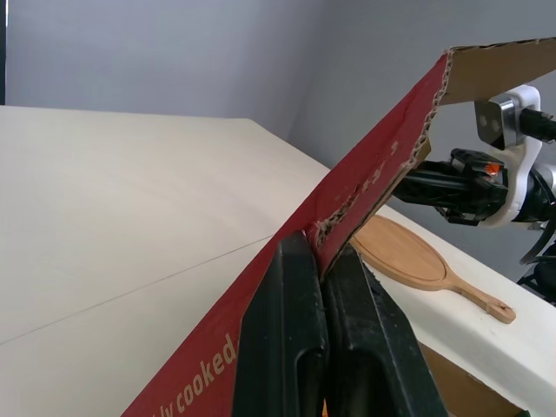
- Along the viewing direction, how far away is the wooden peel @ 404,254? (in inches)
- 20.9 inches
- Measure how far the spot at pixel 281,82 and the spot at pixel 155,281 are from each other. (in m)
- 0.742 meters
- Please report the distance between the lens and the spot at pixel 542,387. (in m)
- 0.388 meters
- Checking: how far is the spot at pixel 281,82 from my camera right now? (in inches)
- 36.1 inches
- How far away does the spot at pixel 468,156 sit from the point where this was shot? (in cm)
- 28.3 centimeters
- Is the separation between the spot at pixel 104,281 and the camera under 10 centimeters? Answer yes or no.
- no
